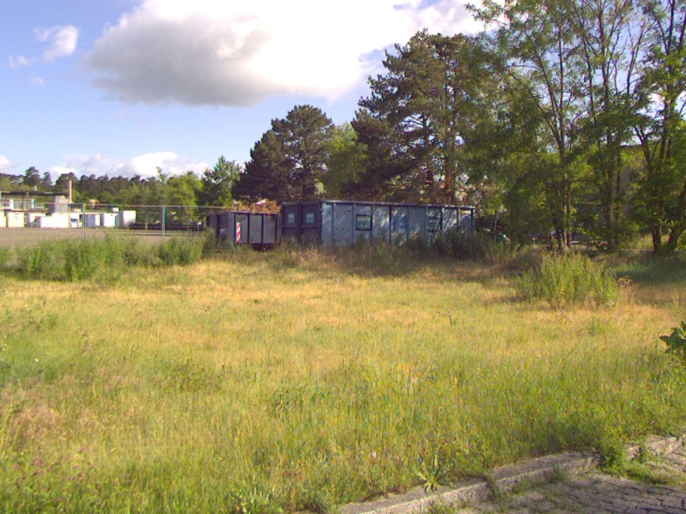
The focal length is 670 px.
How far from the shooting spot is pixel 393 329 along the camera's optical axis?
8.58 metres

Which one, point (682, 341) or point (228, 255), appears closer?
point (682, 341)

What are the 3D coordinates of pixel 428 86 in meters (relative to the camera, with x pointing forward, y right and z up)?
(66.59, 8.56, 16.53)

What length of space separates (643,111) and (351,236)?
29.1 ft

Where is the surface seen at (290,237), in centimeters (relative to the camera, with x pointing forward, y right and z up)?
(1849, -148, 54)

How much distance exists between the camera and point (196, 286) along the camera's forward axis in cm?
1323

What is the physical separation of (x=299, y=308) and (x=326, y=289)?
246 centimetres

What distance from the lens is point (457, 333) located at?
843 centimetres

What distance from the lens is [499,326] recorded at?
29.7 ft

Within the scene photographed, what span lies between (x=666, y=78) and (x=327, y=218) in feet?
32.5

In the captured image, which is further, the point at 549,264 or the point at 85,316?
the point at 549,264

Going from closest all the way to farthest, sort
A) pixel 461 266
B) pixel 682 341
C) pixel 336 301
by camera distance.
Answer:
pixel 682 341
pixel 336 301
pixel 461 266

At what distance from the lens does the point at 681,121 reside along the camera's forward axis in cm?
1518

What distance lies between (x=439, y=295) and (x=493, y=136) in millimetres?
9858

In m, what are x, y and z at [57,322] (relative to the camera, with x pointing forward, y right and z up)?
(7.98, -3.45, -0.76)

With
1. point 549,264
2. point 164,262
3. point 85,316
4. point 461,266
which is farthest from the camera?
point 461,266

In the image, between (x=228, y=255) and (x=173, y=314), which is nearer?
(x=173, y=314)

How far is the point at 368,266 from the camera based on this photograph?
648 inches

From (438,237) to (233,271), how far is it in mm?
7739

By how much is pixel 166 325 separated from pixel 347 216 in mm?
12588

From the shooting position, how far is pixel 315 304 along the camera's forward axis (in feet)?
36.6

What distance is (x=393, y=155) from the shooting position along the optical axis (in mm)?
55076

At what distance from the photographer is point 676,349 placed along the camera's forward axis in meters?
6.78
